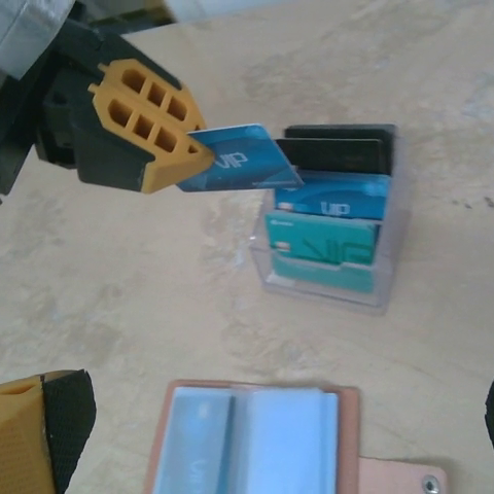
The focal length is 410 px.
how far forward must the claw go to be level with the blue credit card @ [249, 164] 5.7 inches
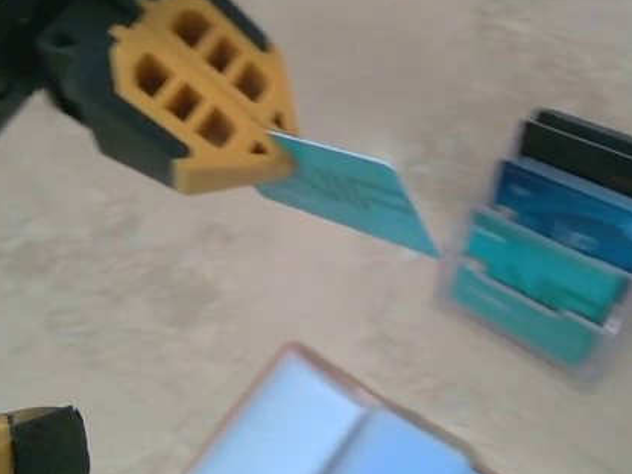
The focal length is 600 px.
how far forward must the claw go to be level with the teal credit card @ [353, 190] 4.1 inches
